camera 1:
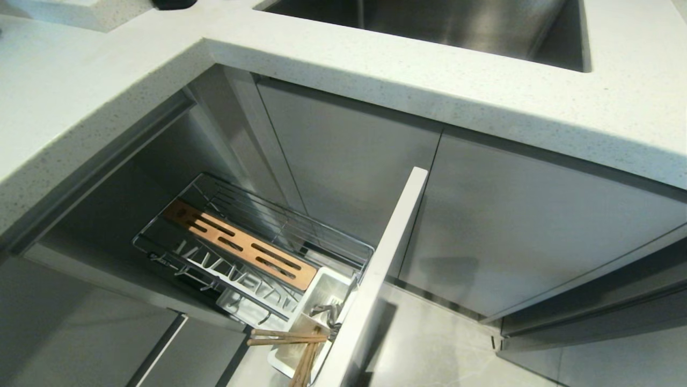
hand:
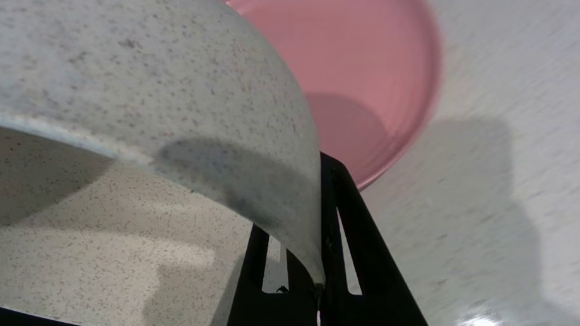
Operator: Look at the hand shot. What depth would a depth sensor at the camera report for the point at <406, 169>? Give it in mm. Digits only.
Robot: 249
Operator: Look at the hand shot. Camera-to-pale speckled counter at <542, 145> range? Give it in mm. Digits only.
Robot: 238
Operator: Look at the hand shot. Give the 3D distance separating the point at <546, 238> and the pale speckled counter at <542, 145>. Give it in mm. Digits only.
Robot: 53
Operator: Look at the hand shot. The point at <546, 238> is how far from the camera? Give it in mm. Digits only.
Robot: 222
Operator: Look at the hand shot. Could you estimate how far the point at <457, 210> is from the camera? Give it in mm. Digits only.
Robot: 235
